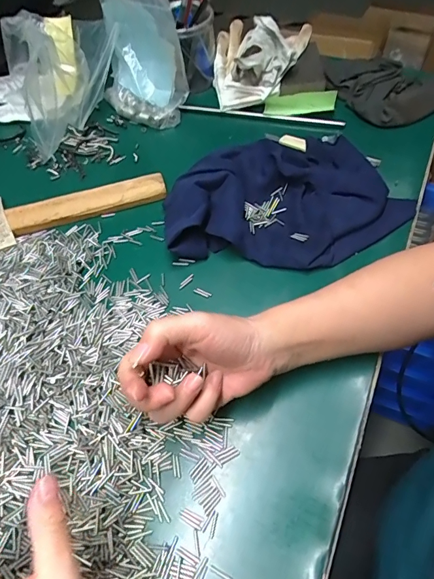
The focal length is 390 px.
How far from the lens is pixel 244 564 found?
11.17 inches

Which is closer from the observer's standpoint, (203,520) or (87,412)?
(203,520)

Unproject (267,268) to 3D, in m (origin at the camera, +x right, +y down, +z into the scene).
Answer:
(0.053, -0.022, 0.410)

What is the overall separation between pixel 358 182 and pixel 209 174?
164 mm

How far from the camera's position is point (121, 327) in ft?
1.27

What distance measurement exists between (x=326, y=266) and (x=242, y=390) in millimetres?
173

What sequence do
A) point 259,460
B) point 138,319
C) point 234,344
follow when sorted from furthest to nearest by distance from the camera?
point 138,319, point 259,460, point 234,344

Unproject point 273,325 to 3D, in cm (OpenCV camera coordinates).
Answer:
(4.4, 2.8, 30.0)

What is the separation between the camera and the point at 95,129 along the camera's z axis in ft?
1.80

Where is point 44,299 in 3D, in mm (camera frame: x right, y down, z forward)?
(-179, 10, 401)

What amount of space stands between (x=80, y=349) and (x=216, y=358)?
15.8 cm

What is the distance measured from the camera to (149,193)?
46.8cm

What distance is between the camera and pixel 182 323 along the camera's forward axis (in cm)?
25.7

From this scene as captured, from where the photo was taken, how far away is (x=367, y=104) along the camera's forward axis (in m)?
0.53

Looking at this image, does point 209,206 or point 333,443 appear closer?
point 333,443

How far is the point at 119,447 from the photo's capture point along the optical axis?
1.065 feet

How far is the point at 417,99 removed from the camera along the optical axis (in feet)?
1.71

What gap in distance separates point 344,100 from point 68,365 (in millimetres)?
499

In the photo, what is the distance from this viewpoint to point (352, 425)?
0.33 meters

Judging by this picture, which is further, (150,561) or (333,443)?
(333,443)

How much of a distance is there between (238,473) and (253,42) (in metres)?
0.54

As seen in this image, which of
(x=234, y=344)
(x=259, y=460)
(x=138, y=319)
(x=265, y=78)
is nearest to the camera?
(x=234, y=344)

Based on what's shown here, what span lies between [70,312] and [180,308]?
11.5cm
